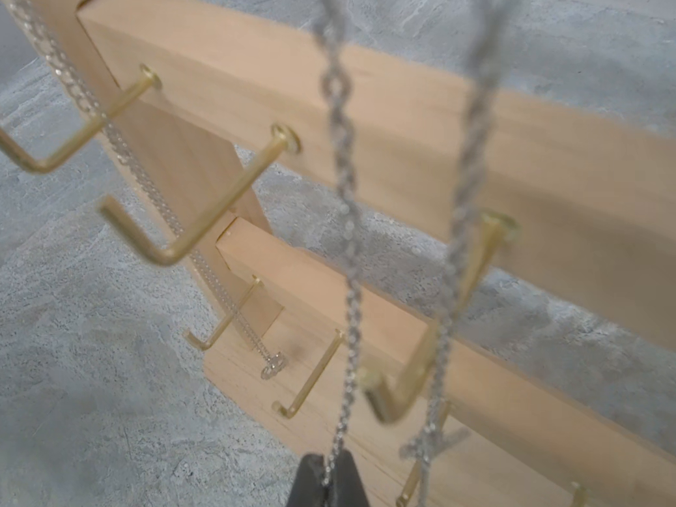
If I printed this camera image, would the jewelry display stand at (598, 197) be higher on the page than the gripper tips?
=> Yes.
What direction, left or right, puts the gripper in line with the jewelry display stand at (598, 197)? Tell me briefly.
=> The jewelry display stand at (598, 197) lies to the gripper's right.
